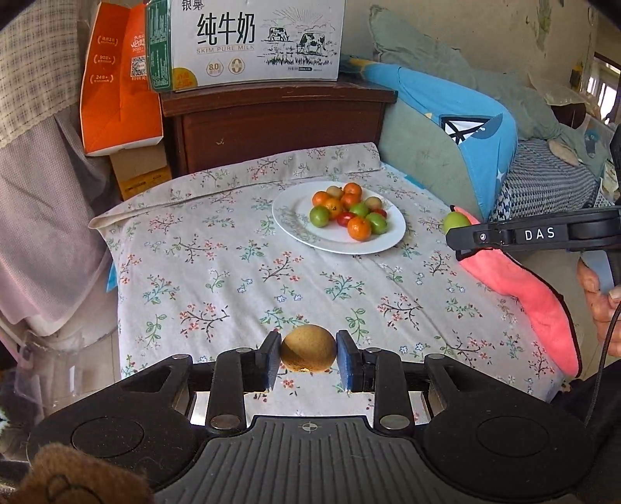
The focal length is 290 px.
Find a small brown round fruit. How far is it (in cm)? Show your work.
Pixel: (309, 349)
Edges: (307, 371), (309, 324)
Size in pixels = √((309 - 307)² + (371 - 324)²) = 47 px
Actual size ≈ 2.5 cm
Distance = focal length · actual size / size in pixels = 290 · 2.5 / 47 = 15.4 cm
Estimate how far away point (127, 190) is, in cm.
55.0
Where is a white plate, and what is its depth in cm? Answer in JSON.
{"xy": [292, 207], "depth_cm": 44.7}
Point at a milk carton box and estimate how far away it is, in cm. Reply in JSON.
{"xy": [199, 42], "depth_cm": 36.1}
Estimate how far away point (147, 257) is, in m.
0.352
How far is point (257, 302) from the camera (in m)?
0.317
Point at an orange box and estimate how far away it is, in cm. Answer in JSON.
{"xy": [119, 109], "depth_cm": 40.4}
